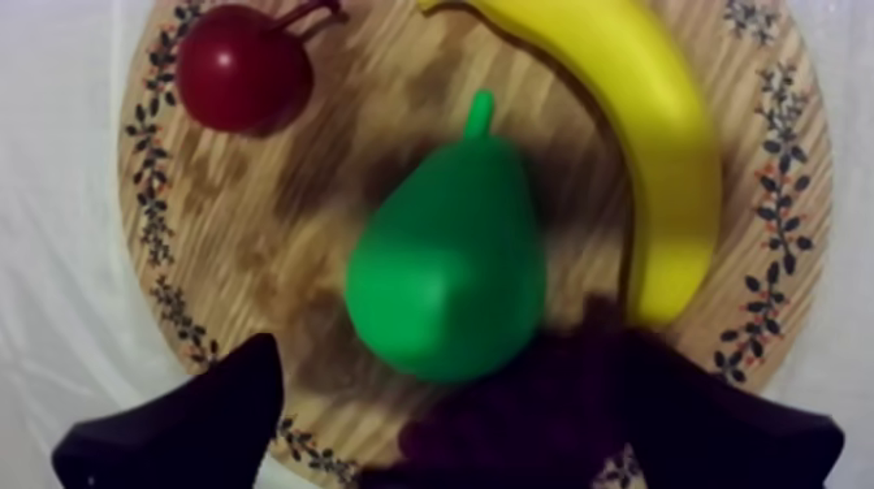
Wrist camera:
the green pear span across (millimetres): 77
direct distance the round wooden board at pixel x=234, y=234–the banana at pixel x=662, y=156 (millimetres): 187
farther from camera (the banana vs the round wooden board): round wooden board
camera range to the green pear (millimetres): 147
